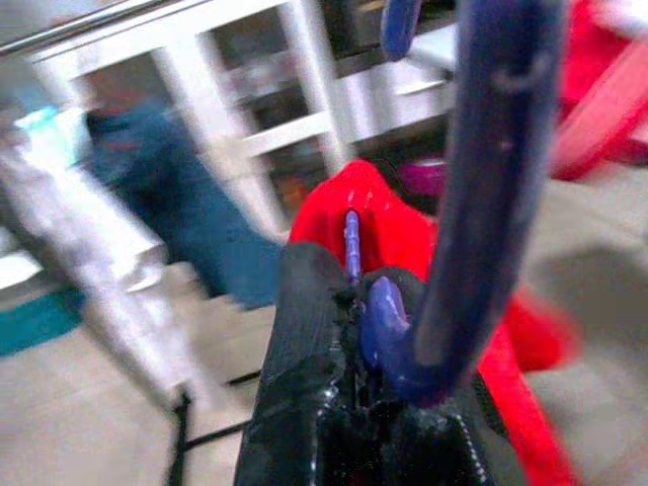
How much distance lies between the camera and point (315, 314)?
67 millimetres

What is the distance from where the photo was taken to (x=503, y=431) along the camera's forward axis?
0.061 meters

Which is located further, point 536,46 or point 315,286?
point 315,286

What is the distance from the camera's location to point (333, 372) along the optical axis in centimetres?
5.8

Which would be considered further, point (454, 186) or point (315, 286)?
point (315, 286)

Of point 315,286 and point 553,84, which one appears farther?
point 315,286

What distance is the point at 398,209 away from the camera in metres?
0.133

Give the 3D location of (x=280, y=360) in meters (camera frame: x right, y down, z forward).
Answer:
(-0.006, 0.018, 0.061)

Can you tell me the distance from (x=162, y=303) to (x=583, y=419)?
85.7 cm

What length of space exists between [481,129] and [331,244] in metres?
0.077

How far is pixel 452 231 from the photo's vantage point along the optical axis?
0.051 meters

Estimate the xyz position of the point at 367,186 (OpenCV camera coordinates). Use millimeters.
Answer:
(14, -17, 133)

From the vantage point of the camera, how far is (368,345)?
63 millimetres

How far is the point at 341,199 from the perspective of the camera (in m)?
0.128

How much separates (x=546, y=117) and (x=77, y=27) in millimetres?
808

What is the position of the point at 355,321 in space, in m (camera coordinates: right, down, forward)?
(0.005, 0.013, 0.067)

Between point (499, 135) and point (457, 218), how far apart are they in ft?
0.036

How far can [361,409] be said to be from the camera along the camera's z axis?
0.059 meters

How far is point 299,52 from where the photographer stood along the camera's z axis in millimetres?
1026

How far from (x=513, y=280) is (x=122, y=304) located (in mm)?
800

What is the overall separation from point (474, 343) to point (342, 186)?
84 mm
